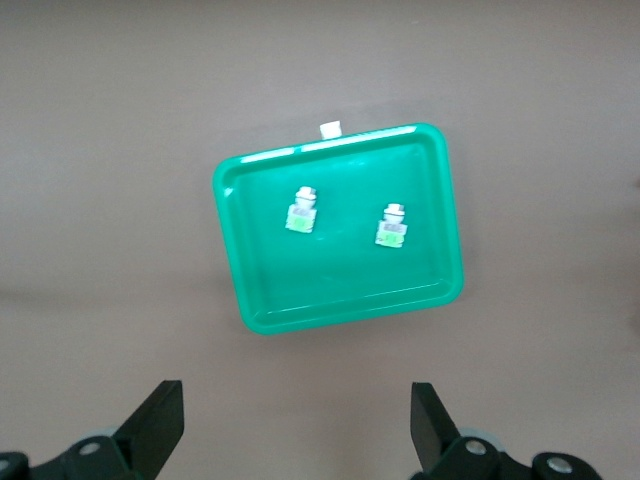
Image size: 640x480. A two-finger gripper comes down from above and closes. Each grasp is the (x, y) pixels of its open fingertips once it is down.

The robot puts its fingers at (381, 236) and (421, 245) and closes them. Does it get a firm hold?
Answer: No

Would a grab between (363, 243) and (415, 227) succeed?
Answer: Yes

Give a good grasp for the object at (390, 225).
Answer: [[371, 220], [409, 227]]

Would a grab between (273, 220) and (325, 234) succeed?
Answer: Yes

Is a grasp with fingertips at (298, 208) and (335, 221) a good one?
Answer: No

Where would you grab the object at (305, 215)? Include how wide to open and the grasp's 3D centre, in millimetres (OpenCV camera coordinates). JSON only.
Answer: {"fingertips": [[285, 204], [322, 212]], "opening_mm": 56, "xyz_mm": [-28, -53, 569]}

